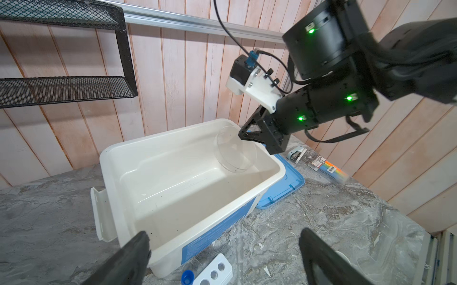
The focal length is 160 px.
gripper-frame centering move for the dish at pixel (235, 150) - right 1.5 inches and down 5.3 inches
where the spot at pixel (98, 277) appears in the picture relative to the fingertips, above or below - below
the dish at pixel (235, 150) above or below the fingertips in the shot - above
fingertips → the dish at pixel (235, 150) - 15.2 inches
